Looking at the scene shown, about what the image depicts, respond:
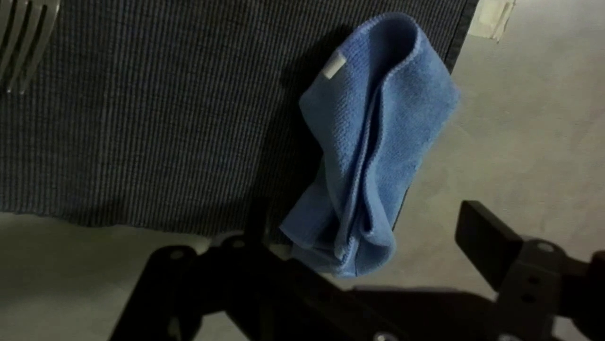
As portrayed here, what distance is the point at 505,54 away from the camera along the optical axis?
0.254m

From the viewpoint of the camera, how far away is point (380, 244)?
21.0cm

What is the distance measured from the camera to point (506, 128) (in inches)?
10.92

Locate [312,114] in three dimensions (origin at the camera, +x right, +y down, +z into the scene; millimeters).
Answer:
(5, -34, 203)

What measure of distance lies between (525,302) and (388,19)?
15.6 centimetres

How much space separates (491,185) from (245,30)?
235 mm

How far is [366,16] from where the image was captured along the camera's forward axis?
21.4 centimetres

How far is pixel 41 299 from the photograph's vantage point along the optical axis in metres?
0.241

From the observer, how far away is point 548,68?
266 mm

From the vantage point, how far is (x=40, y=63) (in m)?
0.188

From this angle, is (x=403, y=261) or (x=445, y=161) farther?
(x=403, y=261)

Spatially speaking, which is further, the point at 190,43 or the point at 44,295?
the point at 44,295

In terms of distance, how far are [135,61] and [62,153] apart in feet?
0.237

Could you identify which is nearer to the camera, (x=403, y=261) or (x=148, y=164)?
(x=148, y=164)

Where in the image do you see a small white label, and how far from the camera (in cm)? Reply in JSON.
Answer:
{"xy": [334, 65], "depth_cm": 19.0}

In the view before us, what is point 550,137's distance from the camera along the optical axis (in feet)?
0.957

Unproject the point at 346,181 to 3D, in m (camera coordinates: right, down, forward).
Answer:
(0.024, 0.005, 0.192)

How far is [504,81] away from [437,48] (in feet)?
0.225
